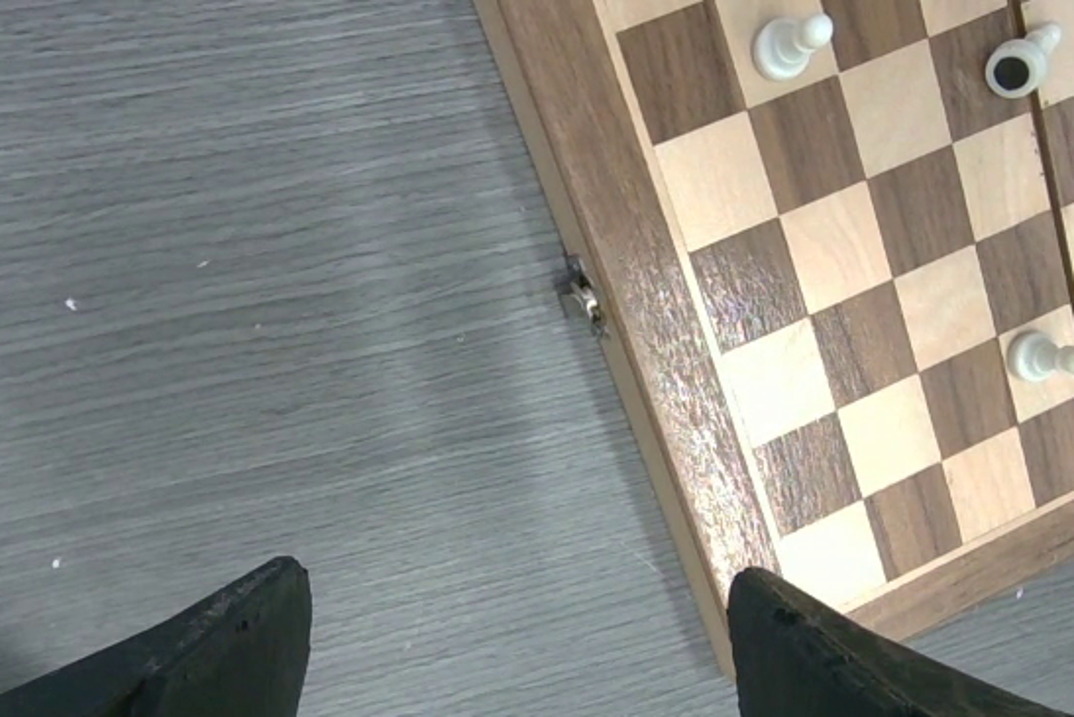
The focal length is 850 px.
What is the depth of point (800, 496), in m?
0.263
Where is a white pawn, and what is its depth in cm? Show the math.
Location: (792, 38)
Opposite edges: (752, 52), (827, 44)
Apparent size = sqrt((827 - 752)**2 + (52 - 44)**2) = 75 px
Actual size ~ 2.0 cm
Distance from the camera = focal length * actual size / apparent size = 850 * 2.0 / 75 = 22.7 cm
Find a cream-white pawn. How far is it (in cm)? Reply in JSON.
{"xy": [1041, 358], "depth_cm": 26.6}
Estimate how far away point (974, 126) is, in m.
0.252
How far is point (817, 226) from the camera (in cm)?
24.7
